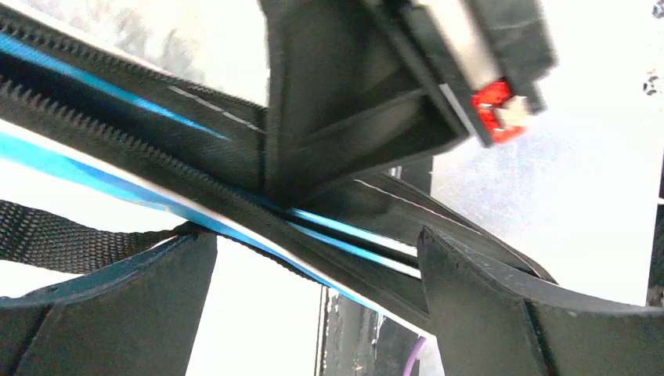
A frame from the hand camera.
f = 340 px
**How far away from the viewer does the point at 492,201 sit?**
43.6 cm

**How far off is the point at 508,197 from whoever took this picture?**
44.6 cm

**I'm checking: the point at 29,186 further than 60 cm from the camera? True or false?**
false

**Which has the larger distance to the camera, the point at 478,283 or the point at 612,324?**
the point at 478,283

